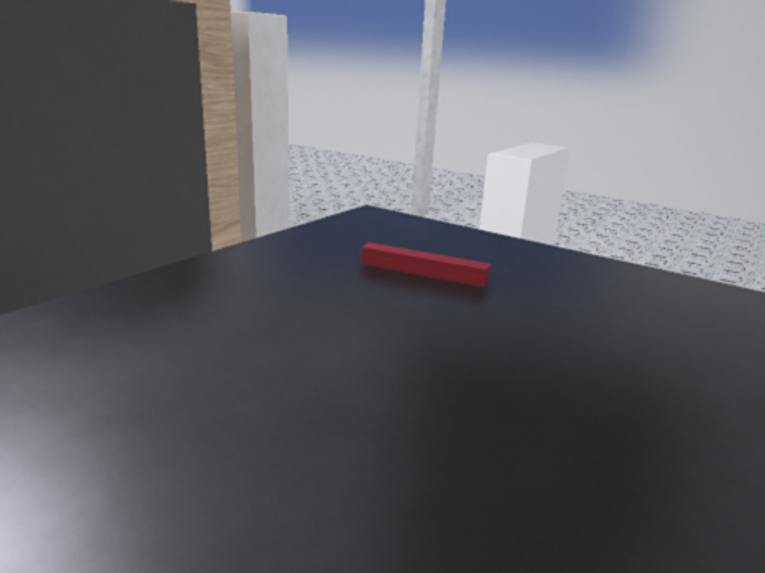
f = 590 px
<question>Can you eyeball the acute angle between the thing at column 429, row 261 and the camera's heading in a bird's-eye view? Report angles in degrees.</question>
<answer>Around 68°</answer>
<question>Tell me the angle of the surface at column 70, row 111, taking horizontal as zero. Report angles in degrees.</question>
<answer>Around 90°</answer>
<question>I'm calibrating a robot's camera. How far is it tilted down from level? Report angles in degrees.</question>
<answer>Around 22°</answer>
